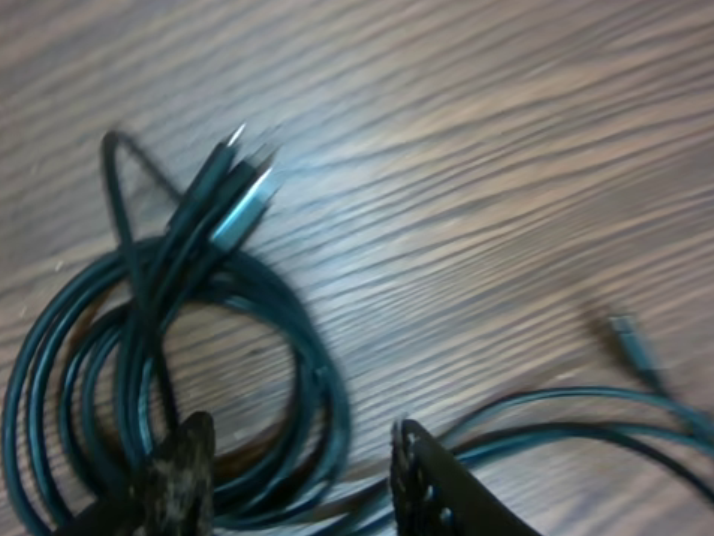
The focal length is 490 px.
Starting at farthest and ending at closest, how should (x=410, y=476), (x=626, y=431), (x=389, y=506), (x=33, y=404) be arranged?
(x=626, y=431), (x=389, y=506), (x=33, y=404), (x=410, y=476)

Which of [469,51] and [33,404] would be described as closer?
[33,404]

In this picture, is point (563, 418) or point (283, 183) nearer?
point (283, 183)

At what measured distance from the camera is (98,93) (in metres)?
0.167

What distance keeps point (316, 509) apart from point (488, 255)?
0.382ft

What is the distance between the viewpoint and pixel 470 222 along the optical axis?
195 mm

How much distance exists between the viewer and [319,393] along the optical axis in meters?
0.175

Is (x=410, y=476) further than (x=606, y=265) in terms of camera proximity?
No

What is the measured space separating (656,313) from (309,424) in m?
0.150

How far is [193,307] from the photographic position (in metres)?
0.171

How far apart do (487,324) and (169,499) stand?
0.152m

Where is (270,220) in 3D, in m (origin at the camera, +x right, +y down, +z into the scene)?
(-0.033, -0.017, 0.178)

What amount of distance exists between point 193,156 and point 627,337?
0.186m

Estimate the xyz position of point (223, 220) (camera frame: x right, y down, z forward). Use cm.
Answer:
(-4.5, -1.6, 16.2)

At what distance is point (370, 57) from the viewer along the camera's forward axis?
190 mm

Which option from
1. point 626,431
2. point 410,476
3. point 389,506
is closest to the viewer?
point 410,476

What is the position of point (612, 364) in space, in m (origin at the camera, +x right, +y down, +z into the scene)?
(0.103, 0.039, 0.206)

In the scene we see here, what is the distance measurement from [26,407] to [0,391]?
0.016 m

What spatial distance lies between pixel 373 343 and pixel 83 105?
0.137 meters

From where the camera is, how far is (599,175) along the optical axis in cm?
20.9

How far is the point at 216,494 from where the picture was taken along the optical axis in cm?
16.4

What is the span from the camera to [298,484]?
17.4 centimetres

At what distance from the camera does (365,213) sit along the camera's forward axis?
18.6 cm
